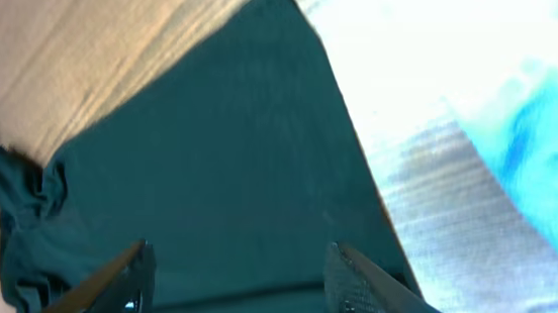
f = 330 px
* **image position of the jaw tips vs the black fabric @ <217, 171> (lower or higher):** Lower
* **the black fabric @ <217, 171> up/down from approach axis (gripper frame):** 7.2 cm down
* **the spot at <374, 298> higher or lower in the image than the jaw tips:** Lower
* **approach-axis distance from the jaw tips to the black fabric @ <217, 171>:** 17.3 cm
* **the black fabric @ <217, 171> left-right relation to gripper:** Left
